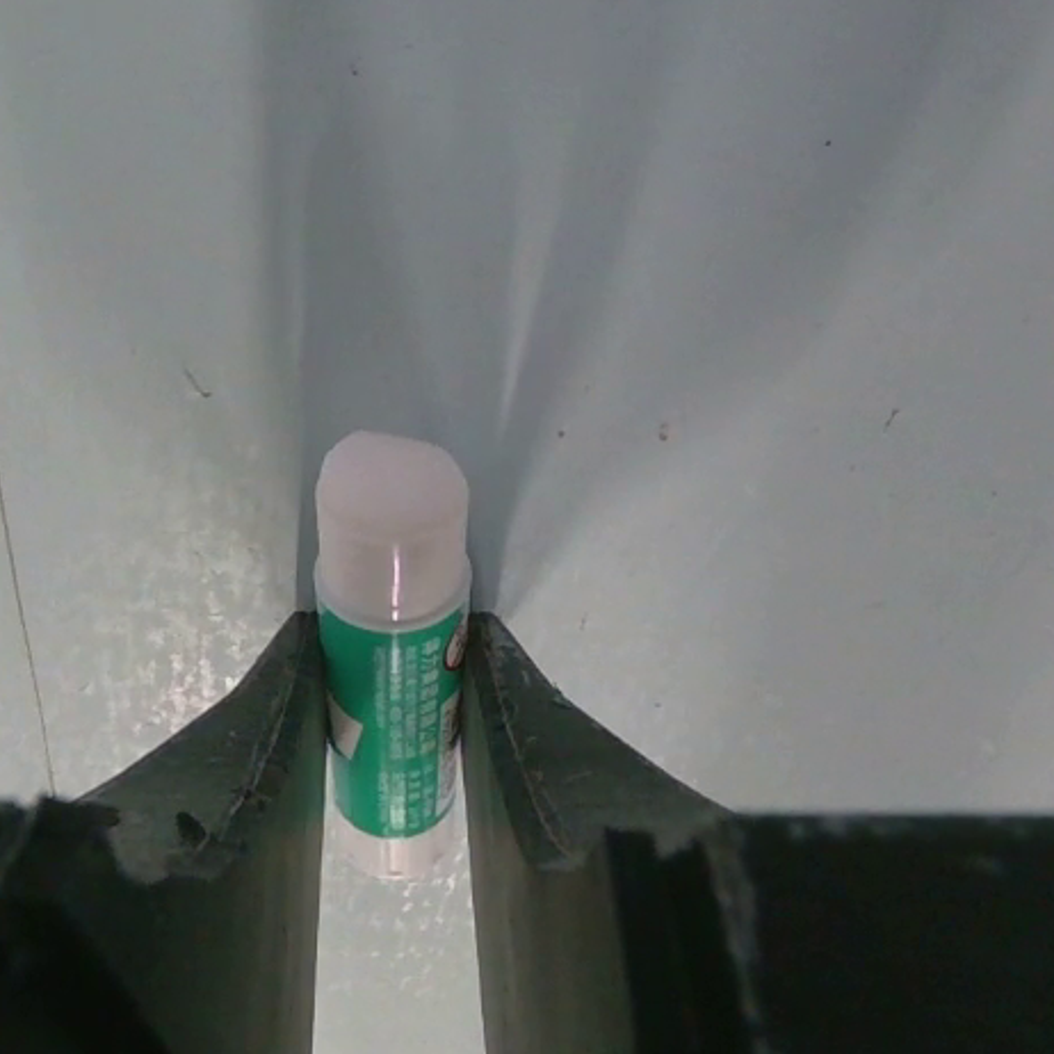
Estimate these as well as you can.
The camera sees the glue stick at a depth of 11.3 cm.
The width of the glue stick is 1.8 cm.
